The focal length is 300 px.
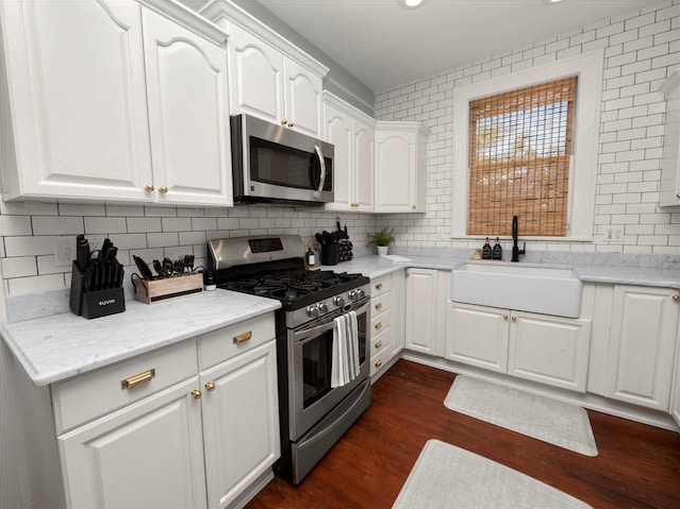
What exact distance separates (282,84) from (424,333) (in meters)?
2.25

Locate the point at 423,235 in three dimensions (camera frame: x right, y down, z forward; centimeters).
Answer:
(90, -21, 330)

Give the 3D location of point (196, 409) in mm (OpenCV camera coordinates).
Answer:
(-547, 592, 1155)

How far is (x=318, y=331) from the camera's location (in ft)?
5.20

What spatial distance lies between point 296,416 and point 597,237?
2.66 m

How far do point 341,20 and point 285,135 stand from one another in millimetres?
1179

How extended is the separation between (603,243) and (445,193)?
4.46 ft

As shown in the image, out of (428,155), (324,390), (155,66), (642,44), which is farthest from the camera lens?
(428,155)

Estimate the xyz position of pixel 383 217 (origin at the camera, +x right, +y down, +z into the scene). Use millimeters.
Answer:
(509, -434, 3543)

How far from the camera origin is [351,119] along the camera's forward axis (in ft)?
8.44

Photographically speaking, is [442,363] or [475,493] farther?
[442,363]

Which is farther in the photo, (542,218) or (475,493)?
(542,218)

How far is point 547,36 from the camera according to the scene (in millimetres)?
2516

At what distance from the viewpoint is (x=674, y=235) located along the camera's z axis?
219 cm

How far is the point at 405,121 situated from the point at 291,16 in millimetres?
1420

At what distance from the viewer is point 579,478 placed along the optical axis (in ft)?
5.07

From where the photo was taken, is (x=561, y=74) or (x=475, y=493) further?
(x=561, y=74)

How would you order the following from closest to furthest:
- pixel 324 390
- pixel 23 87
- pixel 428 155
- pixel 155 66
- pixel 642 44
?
1. pixel 23 87
2. pixel 155 66
3. pixel 324 390
4. pixel 642 44
5. pixel 428 155

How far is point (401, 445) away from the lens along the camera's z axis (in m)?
1.79

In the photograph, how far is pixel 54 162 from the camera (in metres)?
1.04

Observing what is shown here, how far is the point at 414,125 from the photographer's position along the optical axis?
2.95m

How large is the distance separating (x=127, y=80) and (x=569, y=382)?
122 inches

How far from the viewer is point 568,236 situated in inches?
101
